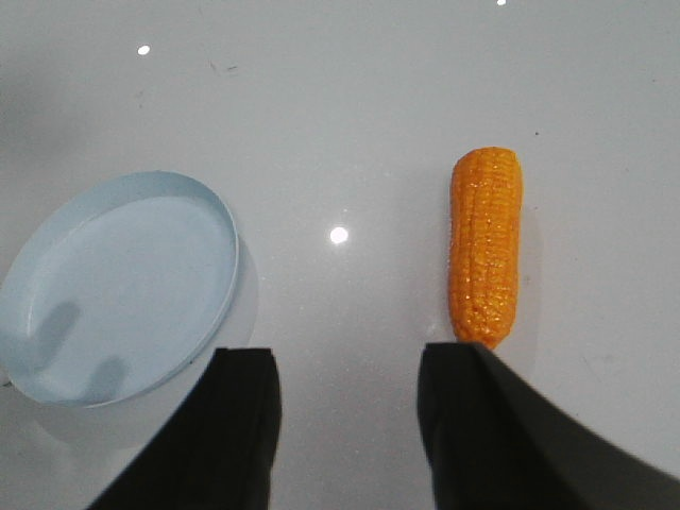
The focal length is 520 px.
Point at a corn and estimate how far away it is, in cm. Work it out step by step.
Pixel: (487, 174)
Edge pixels: (449, 247), (517, 248)
Apparent size = √((517 - 449)² + (248 - 247)²) = 68 px
True size ≈ 3.8 cm
Distance = focal length × true size / apparent size = 520 × 3.8 / 68 = 29.1 cm
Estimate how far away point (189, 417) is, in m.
0.090
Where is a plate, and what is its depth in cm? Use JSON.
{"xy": [117, 292], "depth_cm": 38.7}
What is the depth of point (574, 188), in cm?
35.3
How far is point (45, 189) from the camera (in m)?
0.461
